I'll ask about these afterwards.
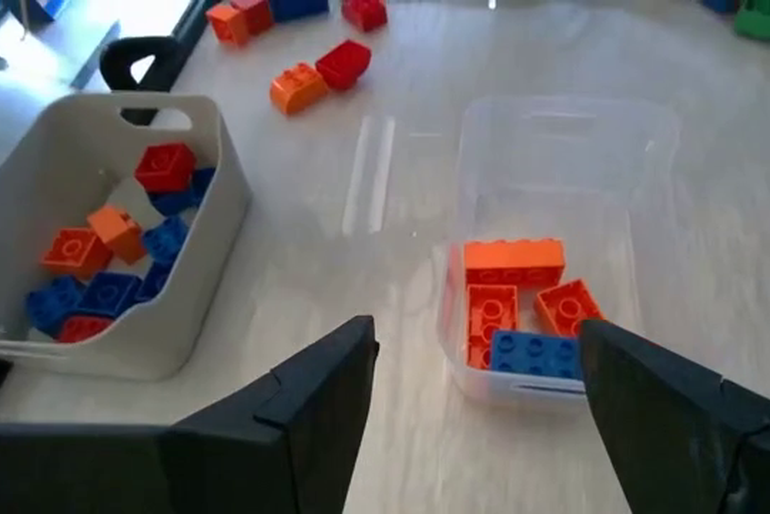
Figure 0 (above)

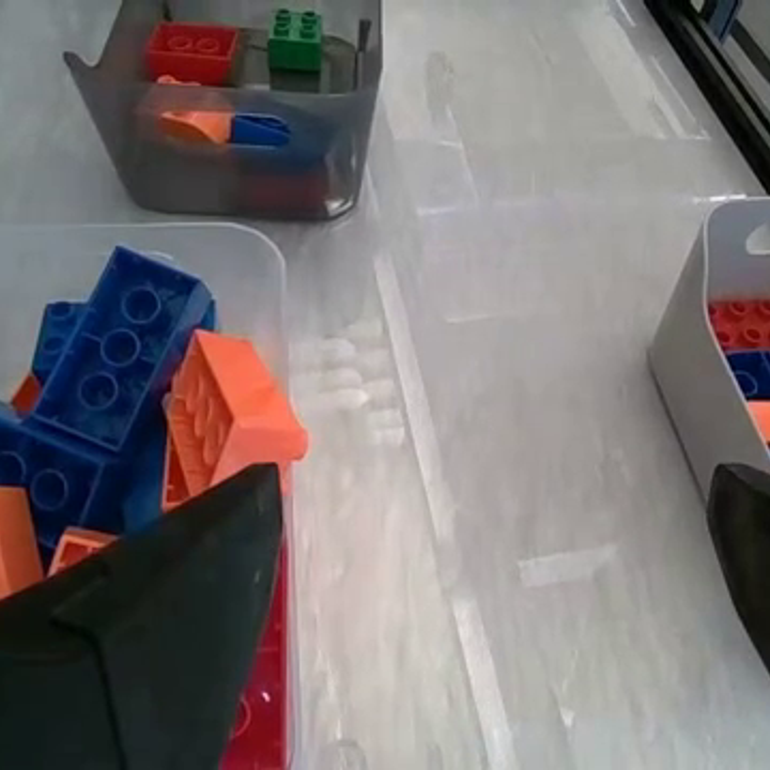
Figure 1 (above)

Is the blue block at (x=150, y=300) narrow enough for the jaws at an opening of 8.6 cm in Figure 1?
yes
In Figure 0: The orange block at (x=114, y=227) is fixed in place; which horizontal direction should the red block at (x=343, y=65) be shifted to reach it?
left
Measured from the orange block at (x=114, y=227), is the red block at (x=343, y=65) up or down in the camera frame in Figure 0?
up
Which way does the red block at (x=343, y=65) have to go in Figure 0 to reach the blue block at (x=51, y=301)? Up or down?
down
